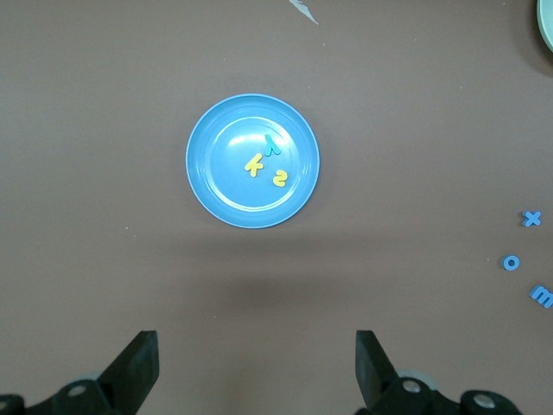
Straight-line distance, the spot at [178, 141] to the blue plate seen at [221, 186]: 96 mm.
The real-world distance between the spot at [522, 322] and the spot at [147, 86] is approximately 716 mm.
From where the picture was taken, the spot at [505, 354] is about 562 mm away.
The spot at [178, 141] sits 516 mm from the camera.
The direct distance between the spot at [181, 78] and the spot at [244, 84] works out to 94 mm.
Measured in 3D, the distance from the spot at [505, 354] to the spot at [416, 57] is 509 mm.
